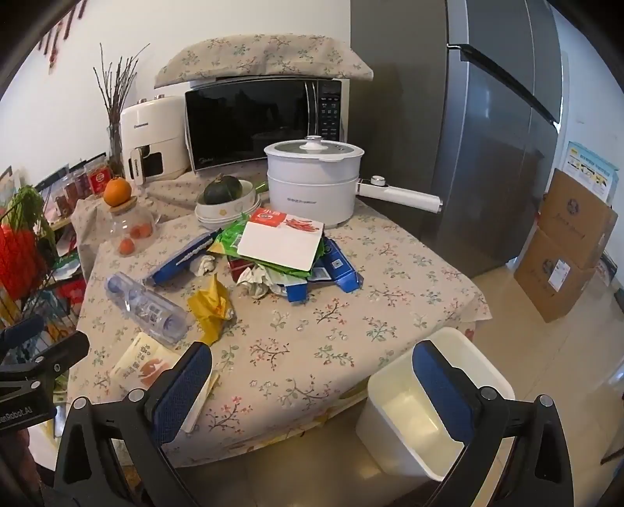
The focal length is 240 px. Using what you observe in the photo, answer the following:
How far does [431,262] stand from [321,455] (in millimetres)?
497

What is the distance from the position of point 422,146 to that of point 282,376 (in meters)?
0.659

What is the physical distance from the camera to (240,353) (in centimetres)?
30.5

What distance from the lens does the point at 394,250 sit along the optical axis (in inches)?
19.67

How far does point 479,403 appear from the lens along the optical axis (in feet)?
0.184

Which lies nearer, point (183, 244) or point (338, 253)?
point (338, 253)

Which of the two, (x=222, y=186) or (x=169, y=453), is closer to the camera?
(x=169, y=453)

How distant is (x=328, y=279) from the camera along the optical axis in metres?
0.398

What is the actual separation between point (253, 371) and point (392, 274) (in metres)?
0.299

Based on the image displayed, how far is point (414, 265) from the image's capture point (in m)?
0.457

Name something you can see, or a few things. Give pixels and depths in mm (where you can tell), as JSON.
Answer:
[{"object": "fridge", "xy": [488, 136], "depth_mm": 439}, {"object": "crushed clear bottle", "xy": [144, 304]}, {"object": "white bin", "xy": [405, 416], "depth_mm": 370}, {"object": "pale bread packet", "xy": [144, 363], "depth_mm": 261}, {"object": "white electric pot", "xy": [312, 179], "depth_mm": 468}, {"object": "floral tablecloth", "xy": [312, 335], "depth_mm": 331}]

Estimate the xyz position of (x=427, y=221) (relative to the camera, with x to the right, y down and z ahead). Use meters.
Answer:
(0.332, -0.152, 0.633)

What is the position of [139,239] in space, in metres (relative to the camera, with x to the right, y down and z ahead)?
(-0.478, -0.095, 0.529)

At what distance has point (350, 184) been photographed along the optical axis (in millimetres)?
510

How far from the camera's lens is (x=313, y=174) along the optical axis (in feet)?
1.509

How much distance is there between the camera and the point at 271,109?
0.542 metres

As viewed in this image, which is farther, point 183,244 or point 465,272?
point 465,272

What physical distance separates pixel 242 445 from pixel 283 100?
78.9 cm
